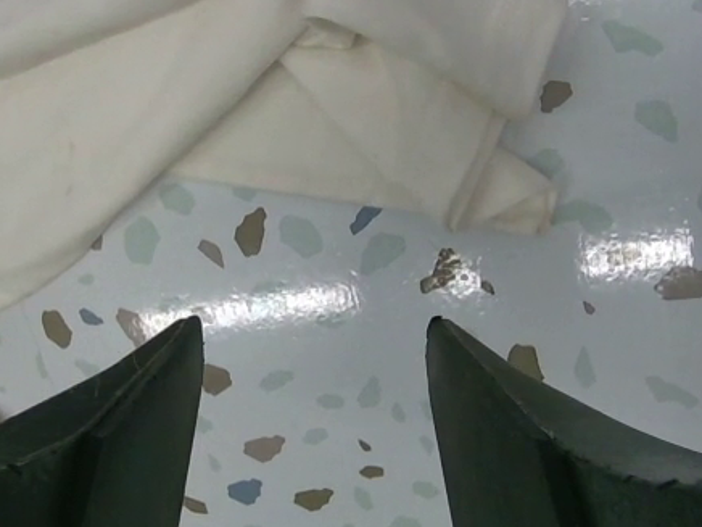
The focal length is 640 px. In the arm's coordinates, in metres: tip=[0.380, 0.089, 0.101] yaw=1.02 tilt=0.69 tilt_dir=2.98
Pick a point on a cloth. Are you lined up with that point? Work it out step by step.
Cloth: pixel (21, 34)
Going straight down, the gripper lands at: (388, 250)
Offset right in the image: about -0.148 m
Offset up in the image: about 0.078 m
Image right, in the arm's axes = (cos(yaw), sin(yaw)) = (cos(1.02), sin(1.02)) = (0.523, 0.852)
Image up, in the arm's axes = (-sin(yaw), cos(yaw)) = (-0.852, 0.523)
Move = offset right * image right + offset up * image up = -0.148 * (0.523, 0.852) + 0.078 * (-0.852, 0.523) = (-0.144, -0.085) m
Goal = tip + move = (0.380, 0.089) + (-0.144, -0.085) = (0.236, 0.004) m
Distance to move = sqrt((-0.144)^2 + (-0.085)^2) = 0.167 m
Lined up (within 0.02 m)? 0.167 >= 0.02, so no
